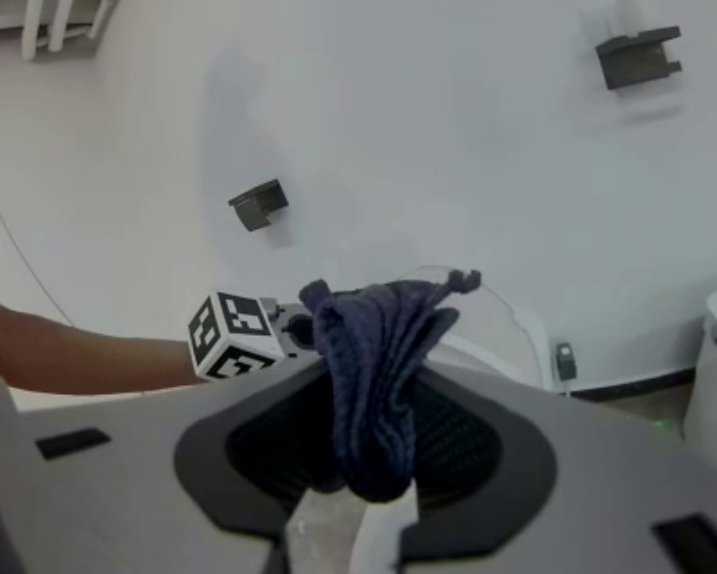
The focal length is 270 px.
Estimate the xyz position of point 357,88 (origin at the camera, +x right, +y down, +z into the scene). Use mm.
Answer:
(-6, -513, 584)

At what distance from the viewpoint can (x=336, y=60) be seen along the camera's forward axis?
55.7 centimetres

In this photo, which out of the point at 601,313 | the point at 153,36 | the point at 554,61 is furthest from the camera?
the point at 153,36

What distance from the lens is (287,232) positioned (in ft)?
3.144

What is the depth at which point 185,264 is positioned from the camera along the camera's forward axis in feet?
4.665

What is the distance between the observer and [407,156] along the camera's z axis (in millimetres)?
638

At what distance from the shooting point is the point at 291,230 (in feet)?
3.104

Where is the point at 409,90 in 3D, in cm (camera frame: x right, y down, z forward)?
(12.5, -47.3, 53.8)

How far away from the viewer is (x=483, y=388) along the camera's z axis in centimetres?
8.2

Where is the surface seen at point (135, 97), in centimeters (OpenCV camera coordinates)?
(-119.4, -91.2, 95.3)

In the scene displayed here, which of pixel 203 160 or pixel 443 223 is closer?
pixel 443 223

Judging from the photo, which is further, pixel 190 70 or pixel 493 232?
pixel 190 70

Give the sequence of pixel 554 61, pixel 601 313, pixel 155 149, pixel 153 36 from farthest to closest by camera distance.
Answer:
pixel 155 149, pixel 153 36, pixel 601 313, pixel 554 61

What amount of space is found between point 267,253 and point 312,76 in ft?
2.255

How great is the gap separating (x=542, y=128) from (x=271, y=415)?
70.2 cm

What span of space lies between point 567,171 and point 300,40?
0.797m

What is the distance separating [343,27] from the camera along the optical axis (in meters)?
0.497

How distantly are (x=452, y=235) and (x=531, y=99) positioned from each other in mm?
399

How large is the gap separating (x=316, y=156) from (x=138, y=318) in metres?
1.460

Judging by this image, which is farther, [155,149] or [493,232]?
[155,149]

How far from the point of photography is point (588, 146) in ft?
1.439

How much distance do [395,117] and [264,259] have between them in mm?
768

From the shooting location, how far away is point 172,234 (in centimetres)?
133.7
